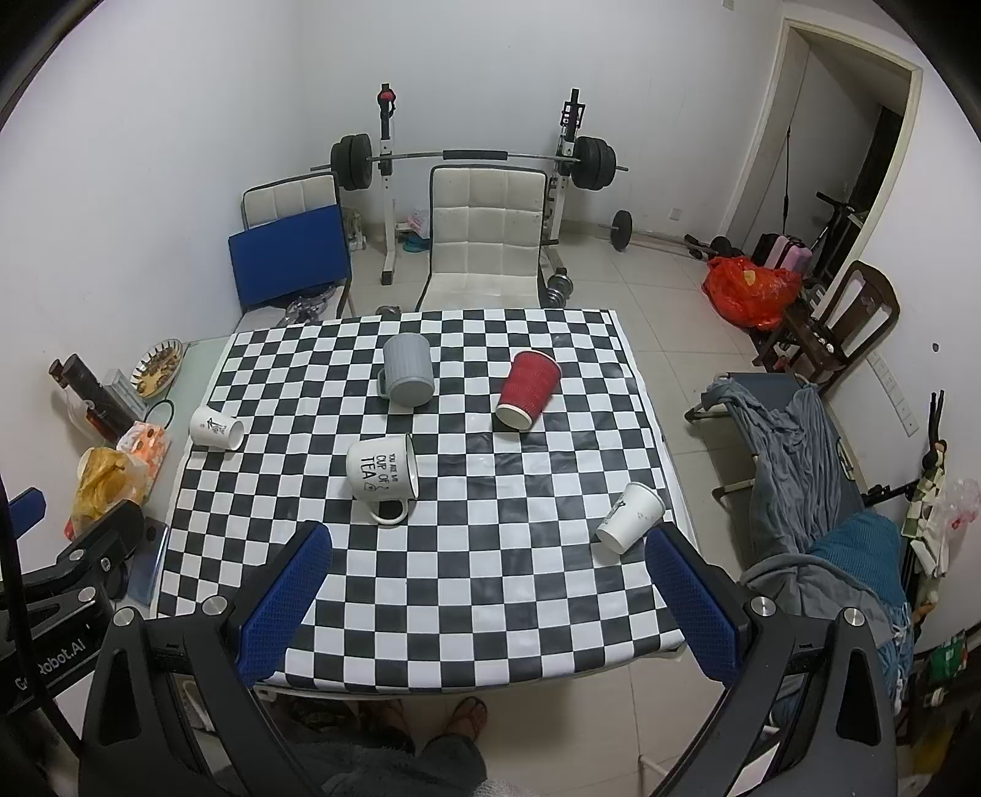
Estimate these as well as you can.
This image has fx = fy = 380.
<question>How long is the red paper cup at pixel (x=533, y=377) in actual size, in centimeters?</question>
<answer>around 13.2 centimeters</answer>
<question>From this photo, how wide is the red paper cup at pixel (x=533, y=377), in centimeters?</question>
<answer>It's about 7.5 centimeters across.</answer>
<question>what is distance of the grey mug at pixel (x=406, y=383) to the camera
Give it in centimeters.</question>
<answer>Roughly 59.7 centimeters.</answer>
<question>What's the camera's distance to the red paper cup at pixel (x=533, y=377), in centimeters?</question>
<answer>Maybe 60.6 centimeters.</answer>
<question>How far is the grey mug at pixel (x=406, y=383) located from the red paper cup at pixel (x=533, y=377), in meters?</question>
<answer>It comes to 0.203 meters.</answer>
